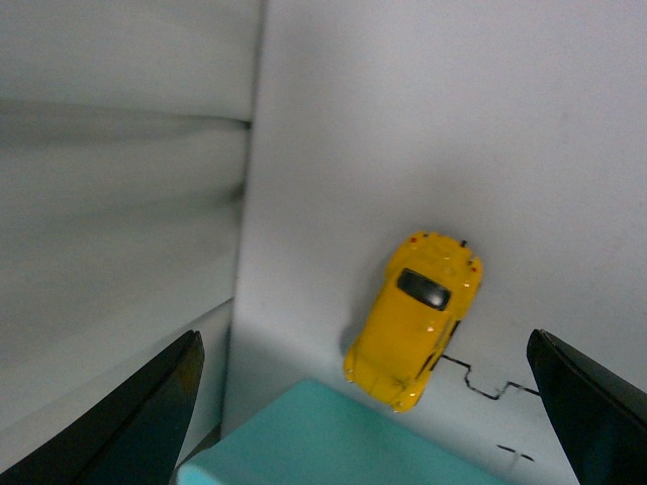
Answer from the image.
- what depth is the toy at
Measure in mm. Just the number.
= 191
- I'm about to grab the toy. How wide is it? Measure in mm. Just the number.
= 42
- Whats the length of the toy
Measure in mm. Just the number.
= 99
